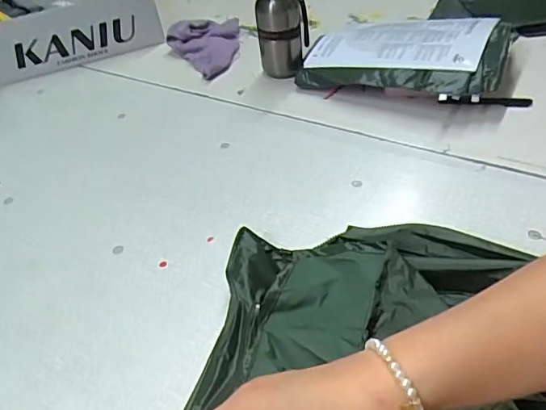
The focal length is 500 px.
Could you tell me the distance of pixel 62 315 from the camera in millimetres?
562

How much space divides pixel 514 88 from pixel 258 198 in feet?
1.50

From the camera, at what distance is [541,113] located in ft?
2.44

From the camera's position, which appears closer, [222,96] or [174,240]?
[174,240]

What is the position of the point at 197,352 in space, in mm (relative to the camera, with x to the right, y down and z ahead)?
(-78, 152, 509)

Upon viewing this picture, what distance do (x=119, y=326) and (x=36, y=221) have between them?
9.63 inches

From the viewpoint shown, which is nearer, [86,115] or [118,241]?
[118,241]

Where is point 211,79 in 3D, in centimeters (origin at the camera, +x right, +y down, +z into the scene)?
(-11.4, -23.2, 91.7)

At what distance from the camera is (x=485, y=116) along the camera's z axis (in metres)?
0.75

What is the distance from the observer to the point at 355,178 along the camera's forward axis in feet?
2.21

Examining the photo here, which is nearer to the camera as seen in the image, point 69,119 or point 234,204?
point 234,204

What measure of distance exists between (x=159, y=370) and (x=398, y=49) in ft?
2.02

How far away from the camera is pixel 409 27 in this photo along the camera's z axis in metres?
0.90

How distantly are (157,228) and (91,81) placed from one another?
49.7 cm

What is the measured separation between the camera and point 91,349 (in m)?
0.52

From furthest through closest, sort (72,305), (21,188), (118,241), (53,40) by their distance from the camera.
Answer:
(53,40) > (21,188) > (118,241) > (72,305)

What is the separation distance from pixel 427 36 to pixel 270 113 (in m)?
0.30

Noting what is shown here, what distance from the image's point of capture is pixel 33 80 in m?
1.00

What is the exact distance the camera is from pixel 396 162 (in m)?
0.69

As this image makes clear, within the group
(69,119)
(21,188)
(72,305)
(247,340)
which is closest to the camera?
(247,340)

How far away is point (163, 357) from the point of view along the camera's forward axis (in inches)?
20.02

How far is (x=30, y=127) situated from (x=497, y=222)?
29.68 inches

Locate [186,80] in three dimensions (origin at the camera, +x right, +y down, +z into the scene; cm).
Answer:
(-16.3, -23.4, 92.9)
